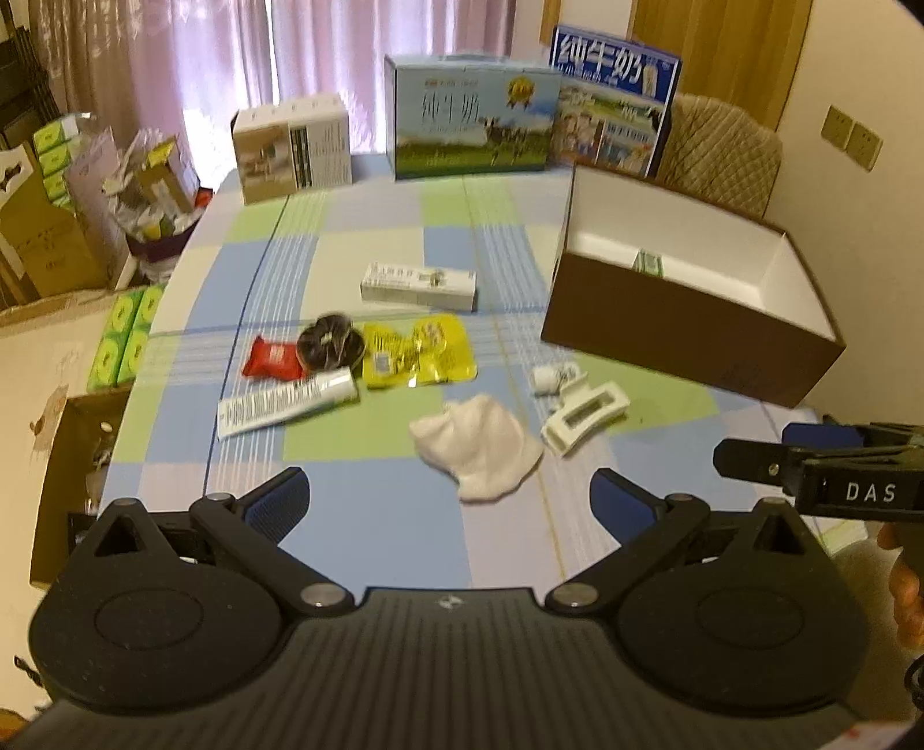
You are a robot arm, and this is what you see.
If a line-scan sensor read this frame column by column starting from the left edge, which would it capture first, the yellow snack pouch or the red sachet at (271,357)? the red sachet
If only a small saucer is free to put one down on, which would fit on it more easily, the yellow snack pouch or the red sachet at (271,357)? the red sachet
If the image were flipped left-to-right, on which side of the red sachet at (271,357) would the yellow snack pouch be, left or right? left
